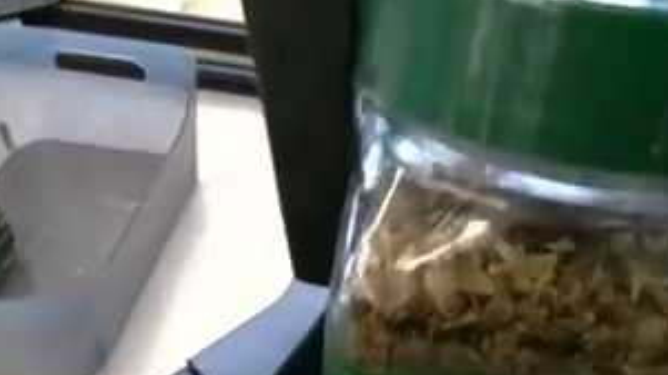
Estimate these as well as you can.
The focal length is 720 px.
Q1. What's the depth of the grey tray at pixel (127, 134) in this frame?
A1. 488 mm

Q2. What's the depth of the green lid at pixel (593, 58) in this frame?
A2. 52 mm

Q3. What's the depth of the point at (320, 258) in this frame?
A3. 84 mm

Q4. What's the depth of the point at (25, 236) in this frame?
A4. 439 mm

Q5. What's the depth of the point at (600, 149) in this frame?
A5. 55 mm

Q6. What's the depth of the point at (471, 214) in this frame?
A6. 63 mm

